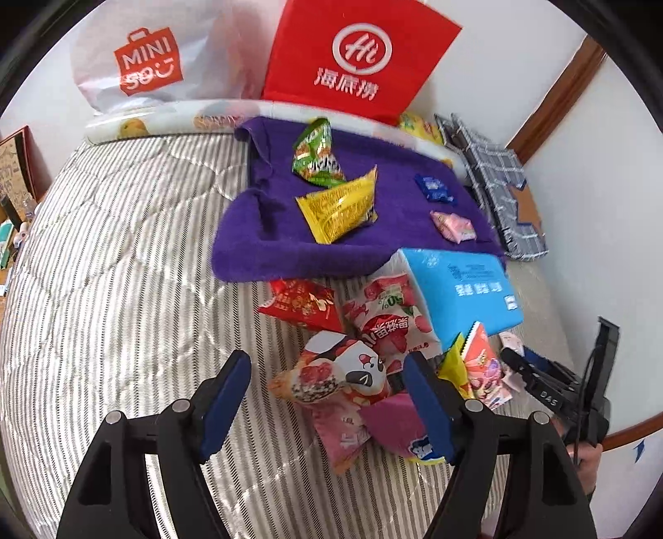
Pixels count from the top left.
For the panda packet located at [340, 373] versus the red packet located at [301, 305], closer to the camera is the panda packet.
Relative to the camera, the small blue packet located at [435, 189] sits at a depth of 34.0 cm.
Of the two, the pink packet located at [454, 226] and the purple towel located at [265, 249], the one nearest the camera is the purple towel.
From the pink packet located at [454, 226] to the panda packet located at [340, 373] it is 26.0 cm.
